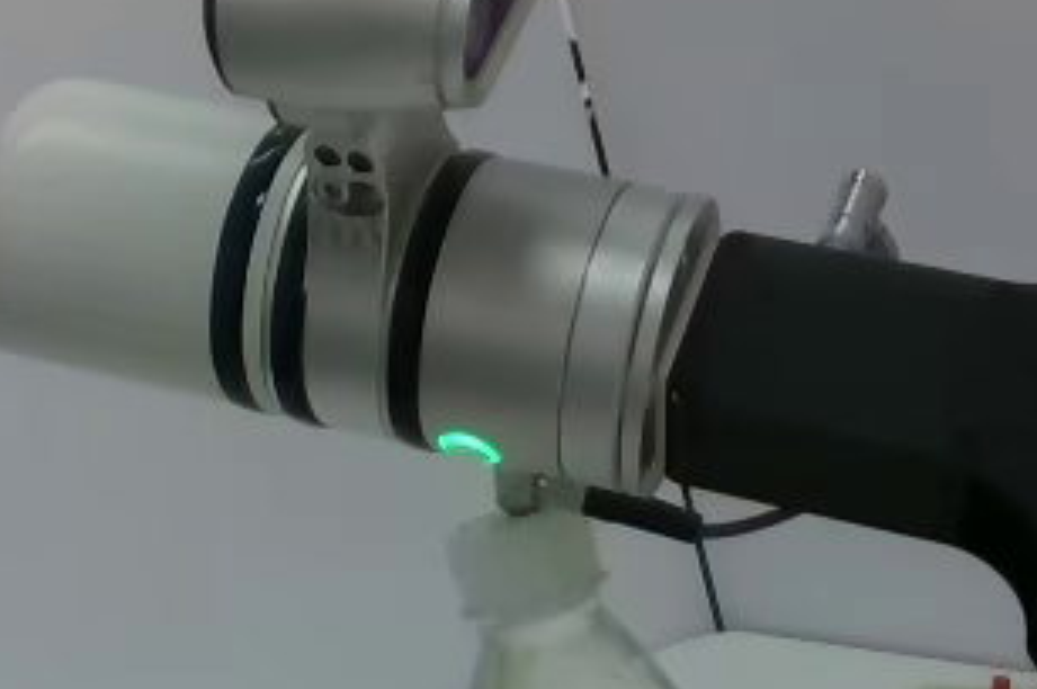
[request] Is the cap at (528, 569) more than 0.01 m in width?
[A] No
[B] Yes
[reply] B
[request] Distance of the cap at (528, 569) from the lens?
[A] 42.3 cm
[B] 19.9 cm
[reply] A
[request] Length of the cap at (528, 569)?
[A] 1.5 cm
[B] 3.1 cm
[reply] B
